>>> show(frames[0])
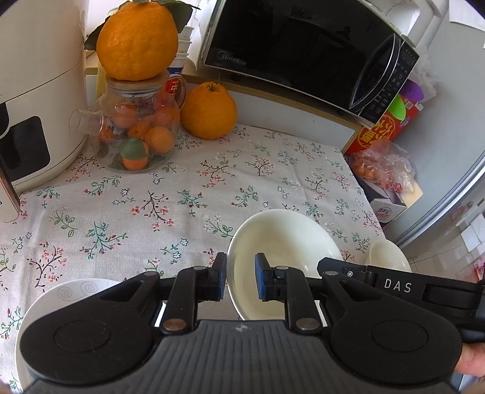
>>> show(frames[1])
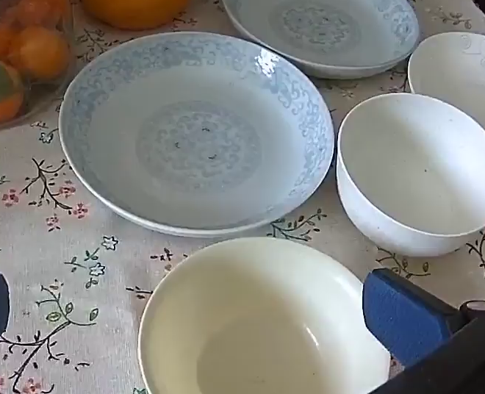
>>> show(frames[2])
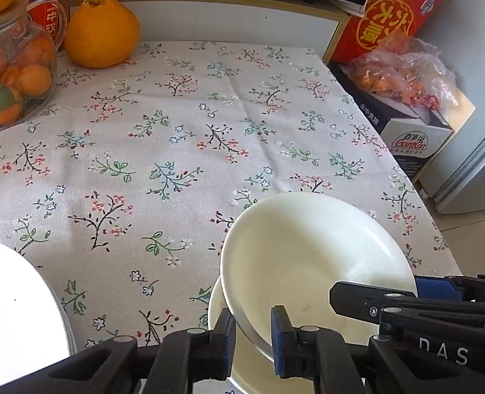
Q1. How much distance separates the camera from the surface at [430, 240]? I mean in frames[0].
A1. Roughly 768 millimeters

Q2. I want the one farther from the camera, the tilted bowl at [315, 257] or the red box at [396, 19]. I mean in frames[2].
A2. The red box

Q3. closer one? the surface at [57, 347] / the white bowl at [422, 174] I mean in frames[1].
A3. The surface at [57, 347]

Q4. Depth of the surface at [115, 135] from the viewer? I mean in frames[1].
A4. Roughly 355 millimeters

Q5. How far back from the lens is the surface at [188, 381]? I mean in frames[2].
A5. Roughly 70 millimeters

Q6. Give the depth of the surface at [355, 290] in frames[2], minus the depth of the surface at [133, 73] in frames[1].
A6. -231 millimeters

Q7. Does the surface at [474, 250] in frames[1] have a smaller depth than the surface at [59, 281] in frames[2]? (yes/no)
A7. No

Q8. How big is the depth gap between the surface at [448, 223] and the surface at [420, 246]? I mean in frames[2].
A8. Roughly 521 millimeters

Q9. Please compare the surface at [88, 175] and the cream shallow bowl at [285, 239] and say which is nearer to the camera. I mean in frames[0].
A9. The cream shallow bowl at [285, 239]

